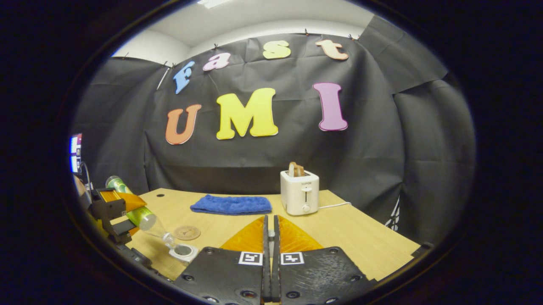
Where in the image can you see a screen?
[76,152]

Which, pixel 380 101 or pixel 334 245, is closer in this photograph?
pixel 334 245

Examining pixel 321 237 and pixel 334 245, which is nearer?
pixel 334 245

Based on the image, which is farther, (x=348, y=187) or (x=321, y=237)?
(x=348, y=187)

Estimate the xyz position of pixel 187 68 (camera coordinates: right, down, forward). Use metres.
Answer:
(-0.759, -0.880, 0.797)

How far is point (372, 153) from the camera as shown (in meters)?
0.572

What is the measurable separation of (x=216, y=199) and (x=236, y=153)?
0.287m

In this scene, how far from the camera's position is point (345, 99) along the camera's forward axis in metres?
0.592

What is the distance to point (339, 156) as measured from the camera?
63.3 cm

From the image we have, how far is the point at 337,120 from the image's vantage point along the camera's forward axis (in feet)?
1.982

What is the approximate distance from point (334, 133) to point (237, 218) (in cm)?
61.0

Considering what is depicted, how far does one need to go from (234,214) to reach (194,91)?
931mm

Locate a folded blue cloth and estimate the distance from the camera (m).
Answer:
[231, 204], 0.538 m

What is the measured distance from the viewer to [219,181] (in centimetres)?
71.1

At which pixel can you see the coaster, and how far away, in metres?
(187, 231), 0.305 metres

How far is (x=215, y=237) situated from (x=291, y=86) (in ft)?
2.776

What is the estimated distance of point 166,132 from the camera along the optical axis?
2.456ft

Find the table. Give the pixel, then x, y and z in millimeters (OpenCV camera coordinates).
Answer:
[361, 237], at (241, 253, 244)

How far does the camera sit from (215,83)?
2.446ft

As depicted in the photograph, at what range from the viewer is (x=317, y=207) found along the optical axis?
45.6 cm

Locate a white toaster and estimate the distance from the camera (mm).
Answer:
(300, 192), 440 mm

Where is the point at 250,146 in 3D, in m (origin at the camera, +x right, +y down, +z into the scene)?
(-0.112, -0.051, 0.697)
